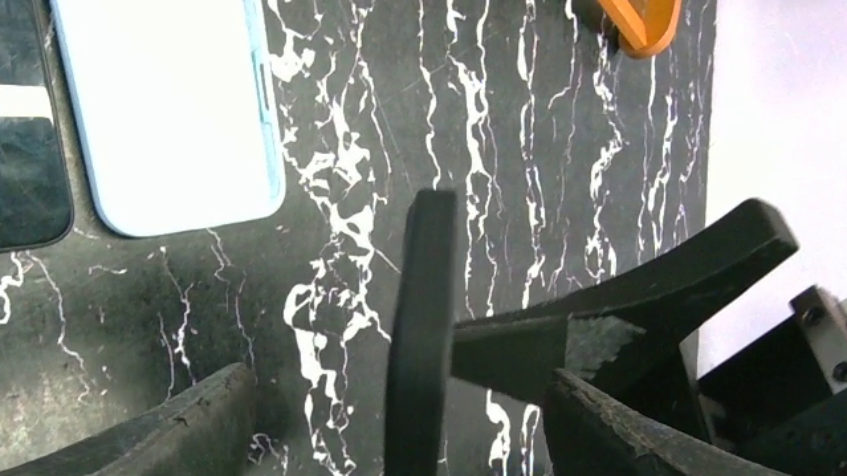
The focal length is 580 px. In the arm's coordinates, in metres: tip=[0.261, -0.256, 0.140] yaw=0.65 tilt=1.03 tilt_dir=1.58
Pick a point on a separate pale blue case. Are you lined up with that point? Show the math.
Separate pale blue case: pixel (165, 52)
Where the gripper would land if lowered straight down: (186, 329)
Offset right in the image ≈ -0.007 m
Offset up in the image ≈ 0.107 m
Image right, in the arm's axes = (cos(yaw), sin(yaw)) = (cos(0.65), sin(0.65)) = (0.796, 0.605)
Image up, in the arm's axes = (-sin(yaw), cos(yaw)) = (-0.605, 0.796)
Move = offset right · image right + offset up · image up = -0.007 · (0.796, 0.605) + 0.107 · (-0.605, 0.796) = (-0.070, 0.081) m
Goal = tip + move = (0.261, -0.256) + (-0.070, 0.081) = (0.191, -0.175) m
Distance to move = √((-0.070)² + 0.081²) = 0.107 m
Lined up (within 0.02 m)? 0.107 ≥ 0.02, so no
